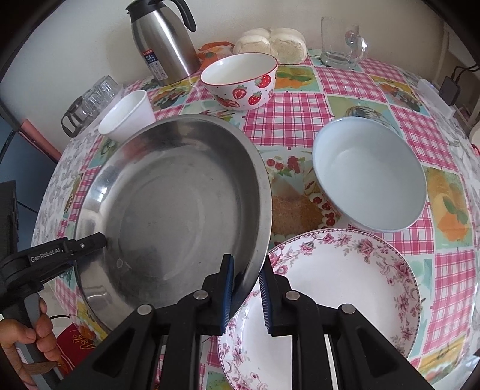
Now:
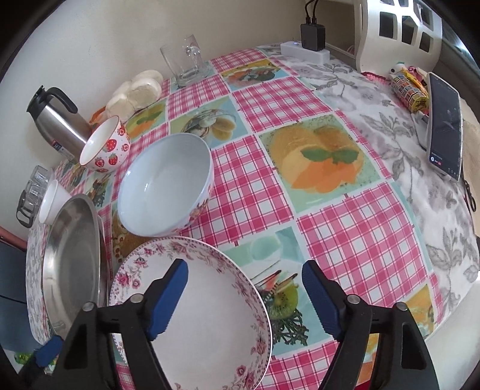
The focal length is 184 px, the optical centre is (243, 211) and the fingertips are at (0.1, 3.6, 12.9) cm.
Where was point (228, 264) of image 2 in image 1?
[409, 279]
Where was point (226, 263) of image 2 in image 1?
[408, 278]
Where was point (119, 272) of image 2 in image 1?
[273, 252]
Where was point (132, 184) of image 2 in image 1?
[332, 143]
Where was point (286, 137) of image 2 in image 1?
[436, 179]
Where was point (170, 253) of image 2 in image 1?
[350, 248]
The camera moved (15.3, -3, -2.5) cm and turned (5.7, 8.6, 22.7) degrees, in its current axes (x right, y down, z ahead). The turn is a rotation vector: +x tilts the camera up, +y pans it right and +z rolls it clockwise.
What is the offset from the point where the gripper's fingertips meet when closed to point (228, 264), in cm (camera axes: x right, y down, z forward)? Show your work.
In image 1: (409, 279)
Lens distortion: too large to triangulate
Depth: about 14.6 cm
Right of the camera = (x - centre x) * depth / focal length = (228 - 243) * 14.6 / 184 = -1.2 cm
Down from the camera = (y - centre y) * depth / focal length = (264 - 211) * 14.6 / 184 = 4.2 cm
Offset = (right, down, depth) - fingertips = (-1.2, 4.2, 14.6) - (0.1, 3.6, 12.9) = (-1.3, 0.6, 1.7) cm
If I closed now, would that point be between the fingertips? maybe
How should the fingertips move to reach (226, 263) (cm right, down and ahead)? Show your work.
In image 1: (408, 278)
Lens distortion: too large to triangulate
Depth: about 14.6 cm
Right of the camera = (x - centre x) * depth / focal length = (226 - 243) * 14.6 / 184 = -1.3 cm
Down from the camera = (y - centre y) * depth / focal length = (263 - 211) * 14.6 / 184 = 4.1 cm
Offset = (right, down, depth) - fingertips = (-1.3, 4.1, 14.6) - (0.1, 3.6, 12.9) = (-1.4, 0.5, 1.7) cm
If I closed now, would that point be between the fingertips? maybe
